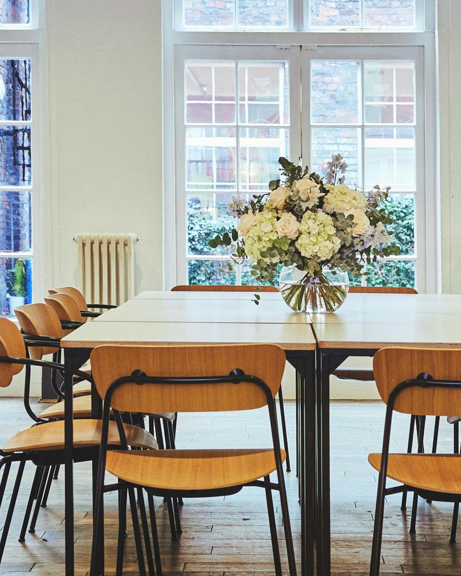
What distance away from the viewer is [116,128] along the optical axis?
22.8 ft

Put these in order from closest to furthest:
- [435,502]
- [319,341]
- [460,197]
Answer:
1. [319,341]
2. [435,502]
3. [460,197]

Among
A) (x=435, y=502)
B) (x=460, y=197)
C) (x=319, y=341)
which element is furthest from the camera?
(x=460, y=197)

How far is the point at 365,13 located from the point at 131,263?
2.23m

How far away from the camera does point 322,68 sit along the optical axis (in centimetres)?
696

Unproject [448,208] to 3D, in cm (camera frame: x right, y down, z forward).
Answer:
(140, -50, 685)

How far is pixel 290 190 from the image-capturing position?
12.9 feet

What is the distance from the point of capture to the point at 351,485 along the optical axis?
202 inches

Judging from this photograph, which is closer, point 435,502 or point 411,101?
point 435,502

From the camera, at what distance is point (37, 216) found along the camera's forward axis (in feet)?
23.5

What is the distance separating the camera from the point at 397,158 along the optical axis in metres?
7.00

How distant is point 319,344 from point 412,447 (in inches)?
85.9

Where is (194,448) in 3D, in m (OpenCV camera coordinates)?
(-0.16, 0.74, 5.28)

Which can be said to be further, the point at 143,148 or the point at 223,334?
the point at 143,148

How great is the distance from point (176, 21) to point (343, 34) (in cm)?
111

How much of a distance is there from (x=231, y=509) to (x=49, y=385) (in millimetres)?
2387

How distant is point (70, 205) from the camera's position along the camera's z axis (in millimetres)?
7034

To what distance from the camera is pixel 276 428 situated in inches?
120

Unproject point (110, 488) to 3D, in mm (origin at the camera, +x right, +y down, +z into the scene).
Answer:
(-377, 626, 3614)

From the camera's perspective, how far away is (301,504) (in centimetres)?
365

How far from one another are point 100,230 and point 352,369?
137 inches

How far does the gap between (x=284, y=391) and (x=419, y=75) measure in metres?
2.24

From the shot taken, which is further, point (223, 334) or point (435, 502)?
point (435, 502)
